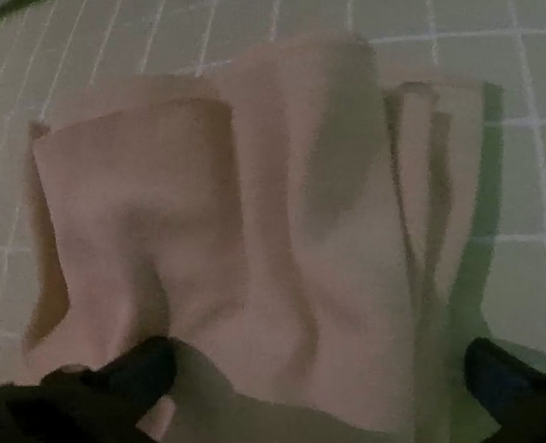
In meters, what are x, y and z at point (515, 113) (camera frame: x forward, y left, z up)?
(0.168, -0.094, 0.043)

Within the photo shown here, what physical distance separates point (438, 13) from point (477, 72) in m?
0.041

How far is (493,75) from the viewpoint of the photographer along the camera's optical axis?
178mm

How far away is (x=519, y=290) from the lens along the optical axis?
0.146 meters

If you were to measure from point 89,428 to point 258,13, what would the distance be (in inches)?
9.06

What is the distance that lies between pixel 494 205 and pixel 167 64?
0.629 feet

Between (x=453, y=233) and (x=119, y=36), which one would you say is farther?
(x=119, y=36)

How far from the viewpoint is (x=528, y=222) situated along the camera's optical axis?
0.153 meters

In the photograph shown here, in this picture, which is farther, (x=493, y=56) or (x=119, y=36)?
(x=119, y=36)

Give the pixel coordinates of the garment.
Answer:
(249,217)

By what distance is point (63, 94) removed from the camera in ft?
0.982

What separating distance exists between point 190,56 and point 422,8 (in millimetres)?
126

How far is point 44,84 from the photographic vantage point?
0.317 m

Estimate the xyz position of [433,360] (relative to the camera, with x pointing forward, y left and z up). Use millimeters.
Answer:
(131, -46, -41)

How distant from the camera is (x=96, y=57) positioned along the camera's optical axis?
299mm

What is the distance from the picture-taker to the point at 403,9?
20.8 cm

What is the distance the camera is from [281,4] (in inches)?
9.50
